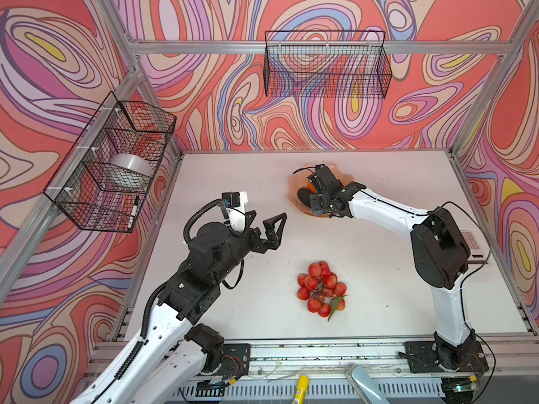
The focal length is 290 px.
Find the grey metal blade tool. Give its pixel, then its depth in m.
(357, 374), 0.683 m
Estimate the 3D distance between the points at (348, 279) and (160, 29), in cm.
96.3
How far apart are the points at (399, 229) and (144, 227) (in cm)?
87.6
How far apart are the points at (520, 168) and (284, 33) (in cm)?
84.6
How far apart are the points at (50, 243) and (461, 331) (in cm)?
92.5
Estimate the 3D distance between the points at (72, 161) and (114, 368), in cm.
49.1
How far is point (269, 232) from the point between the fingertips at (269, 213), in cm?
10.2
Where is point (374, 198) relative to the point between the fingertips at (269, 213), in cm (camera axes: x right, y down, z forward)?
24.2, -4.0, -7.0
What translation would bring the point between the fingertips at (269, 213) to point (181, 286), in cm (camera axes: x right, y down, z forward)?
-13.4, 10.7, -19.9
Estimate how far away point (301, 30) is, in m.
0.92
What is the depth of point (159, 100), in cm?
107.5
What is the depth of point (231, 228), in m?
0.61
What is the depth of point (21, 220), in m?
0.58
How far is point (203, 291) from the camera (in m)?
0.51
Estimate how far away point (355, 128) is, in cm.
121.1
